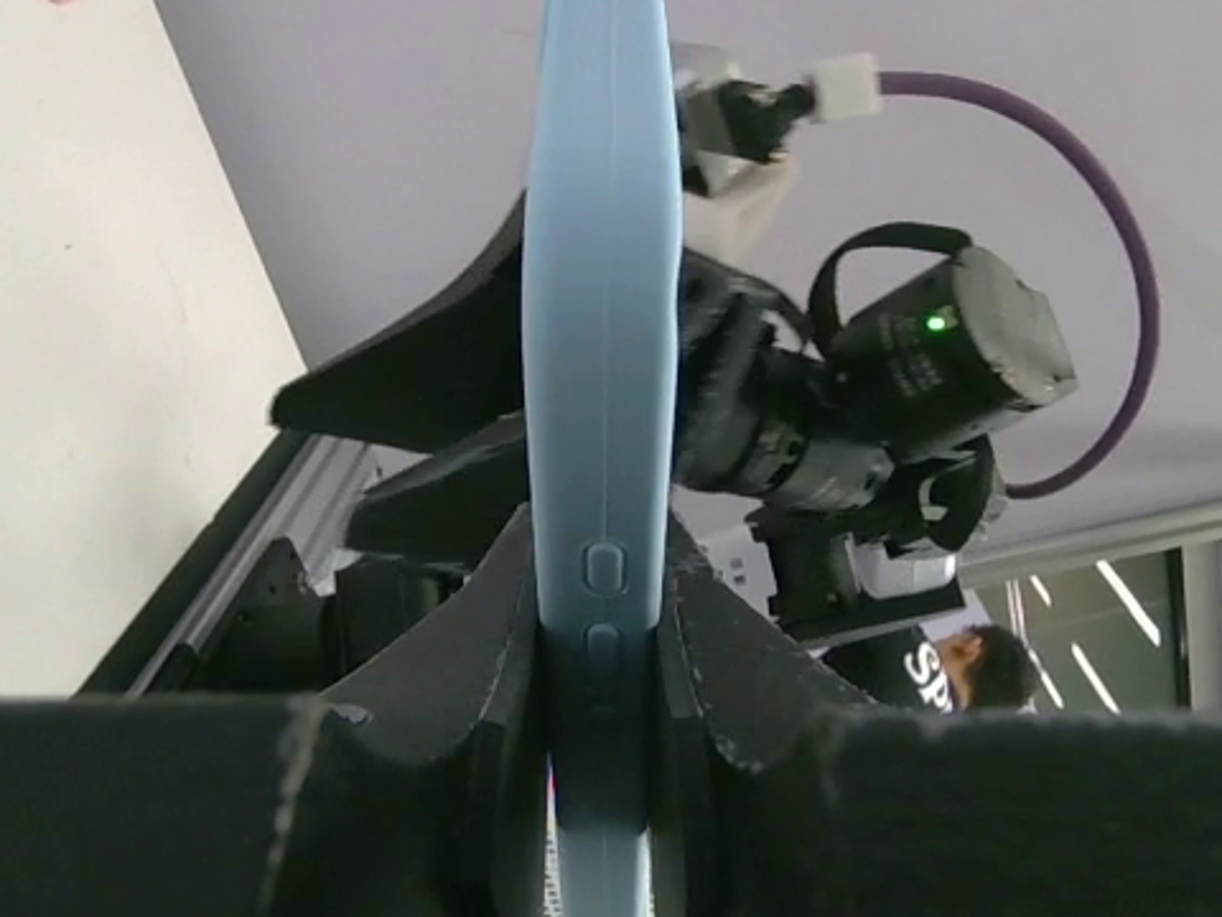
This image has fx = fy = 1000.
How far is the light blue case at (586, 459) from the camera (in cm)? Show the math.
True size ~ 1.2 cm
Opposite edges: (530, 457), (670, 463)
Size in the image = sqrt((670 - 530)**2 + (463 - 457)**2) = 140 px
Distance = focal length * true size / size in the image = 1000 * 1.2 / 140 = 8.6 cm
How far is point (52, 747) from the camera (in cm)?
3.3
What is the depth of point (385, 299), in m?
0.827
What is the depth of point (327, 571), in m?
0.740
